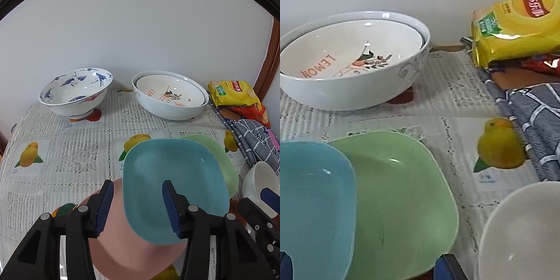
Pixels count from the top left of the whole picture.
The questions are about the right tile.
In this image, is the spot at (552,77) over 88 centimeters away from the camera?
Nope.
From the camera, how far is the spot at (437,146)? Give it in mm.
304 millimeters.
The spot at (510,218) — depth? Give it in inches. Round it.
7 inches.
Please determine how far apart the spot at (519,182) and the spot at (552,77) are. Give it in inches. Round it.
8 inches.
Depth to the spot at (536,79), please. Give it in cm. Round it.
40 centimeters.
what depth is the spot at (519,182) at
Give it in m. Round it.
0.28 meters.
